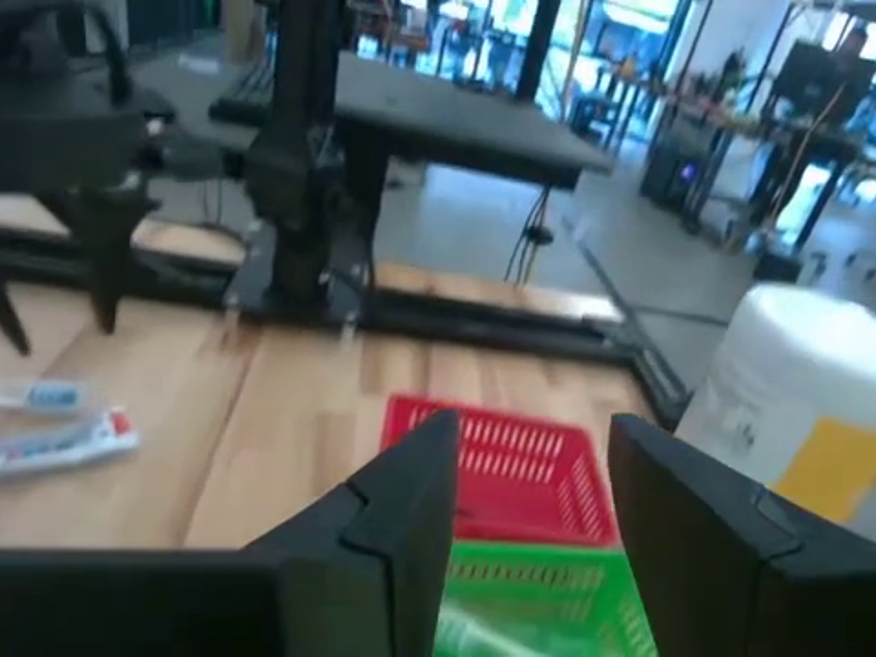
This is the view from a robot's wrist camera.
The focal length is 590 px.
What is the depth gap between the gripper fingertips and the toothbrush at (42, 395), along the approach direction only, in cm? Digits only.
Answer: 26.1
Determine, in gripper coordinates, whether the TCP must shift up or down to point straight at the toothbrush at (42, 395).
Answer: down
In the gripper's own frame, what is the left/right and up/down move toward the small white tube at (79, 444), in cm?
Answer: 27.0 left and 14.0 down
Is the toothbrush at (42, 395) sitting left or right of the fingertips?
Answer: left
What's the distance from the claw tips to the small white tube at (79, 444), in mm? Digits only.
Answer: 379
